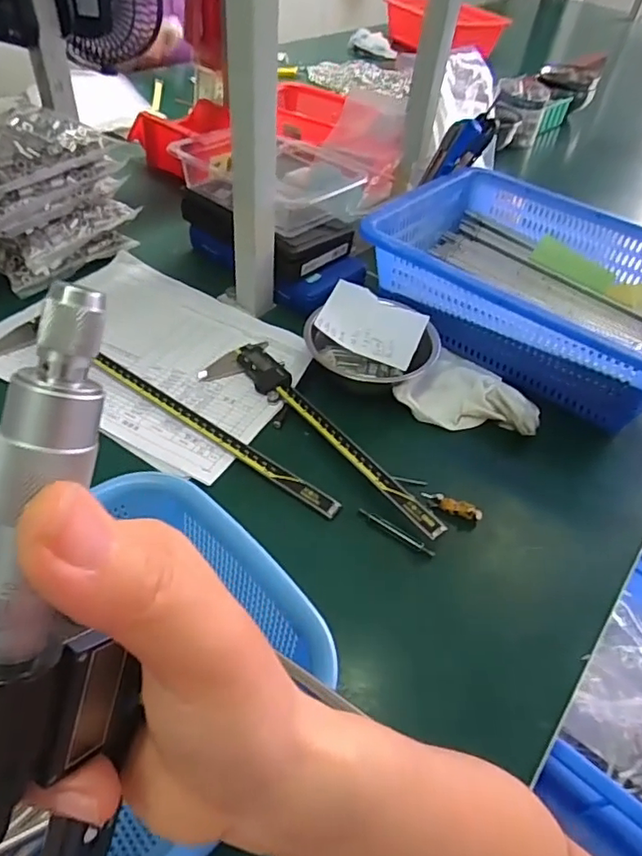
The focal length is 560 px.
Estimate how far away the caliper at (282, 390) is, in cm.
50.2
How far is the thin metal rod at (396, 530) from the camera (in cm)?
44.6
